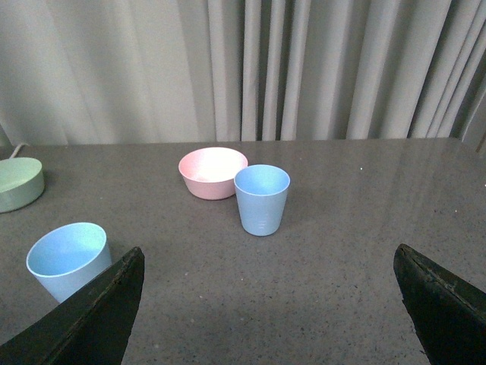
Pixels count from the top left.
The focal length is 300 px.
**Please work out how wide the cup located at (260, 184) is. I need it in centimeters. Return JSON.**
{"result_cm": 6.6}

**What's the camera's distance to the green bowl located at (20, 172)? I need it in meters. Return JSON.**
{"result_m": 0.556}

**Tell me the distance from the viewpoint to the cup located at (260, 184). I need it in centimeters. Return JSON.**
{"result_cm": 45.6}

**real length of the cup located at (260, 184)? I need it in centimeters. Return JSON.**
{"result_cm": 10.5}

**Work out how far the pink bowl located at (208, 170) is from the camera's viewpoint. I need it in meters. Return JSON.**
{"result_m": 0.576}

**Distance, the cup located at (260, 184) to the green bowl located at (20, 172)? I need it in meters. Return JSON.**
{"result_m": 0.451}

